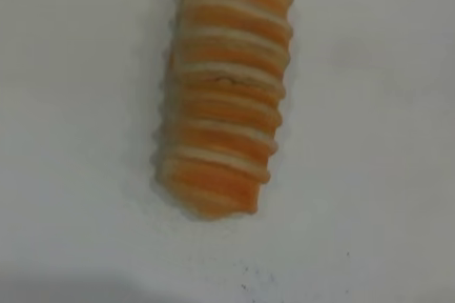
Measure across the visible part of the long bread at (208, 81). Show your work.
True size ≈ 6.4 cm
Opposite edges: (166, 76), (285, 92)
Apparent size = √((285 − 166)² + (92 − 76)²) = 120 px
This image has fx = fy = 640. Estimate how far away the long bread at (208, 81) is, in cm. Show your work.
Depth = focal length × true size ÷ apparent size = 640 × 6.4 ÷ 120 = 34.1 cm
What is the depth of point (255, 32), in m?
0.333
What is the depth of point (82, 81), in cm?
35.2
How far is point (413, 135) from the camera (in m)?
0.383
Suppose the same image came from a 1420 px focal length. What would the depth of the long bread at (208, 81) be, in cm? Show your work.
Depth = focal length × true size ÷ apparent size = 1420 × 6.4 ÷ 120 = 75.7 cm
